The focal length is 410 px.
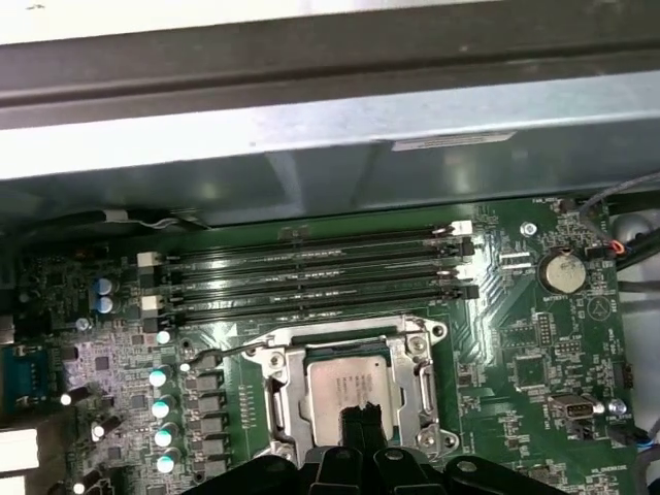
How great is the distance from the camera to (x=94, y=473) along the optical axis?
0.197 metres

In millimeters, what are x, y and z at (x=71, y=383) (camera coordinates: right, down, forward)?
(-129, 65, 202)

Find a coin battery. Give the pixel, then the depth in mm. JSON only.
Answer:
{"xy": [562, 271], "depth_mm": 203}

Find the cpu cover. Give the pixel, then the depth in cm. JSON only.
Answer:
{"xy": [279, 388], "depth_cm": 20.1}

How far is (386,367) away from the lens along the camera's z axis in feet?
0.648

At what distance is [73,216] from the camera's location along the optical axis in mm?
151

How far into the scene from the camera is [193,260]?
0.203 meters

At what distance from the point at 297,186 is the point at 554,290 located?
0.483 ft

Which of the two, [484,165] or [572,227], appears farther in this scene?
[572,227]

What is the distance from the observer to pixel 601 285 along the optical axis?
209 millimetres

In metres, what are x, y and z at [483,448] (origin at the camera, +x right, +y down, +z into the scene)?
(0.078, 0.098, 0.205)

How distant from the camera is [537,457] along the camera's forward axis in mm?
205

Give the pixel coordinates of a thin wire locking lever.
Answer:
(219,356)

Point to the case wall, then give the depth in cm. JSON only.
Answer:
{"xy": [330, 143], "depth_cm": 5.8}

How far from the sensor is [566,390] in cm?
20.6

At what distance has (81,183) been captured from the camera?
0.378 feet

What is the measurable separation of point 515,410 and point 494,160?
0.461 ft

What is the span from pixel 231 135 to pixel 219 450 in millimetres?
181

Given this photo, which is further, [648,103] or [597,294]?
[597,294]

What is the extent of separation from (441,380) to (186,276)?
0.138 metres

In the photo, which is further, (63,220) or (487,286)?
(487,286)
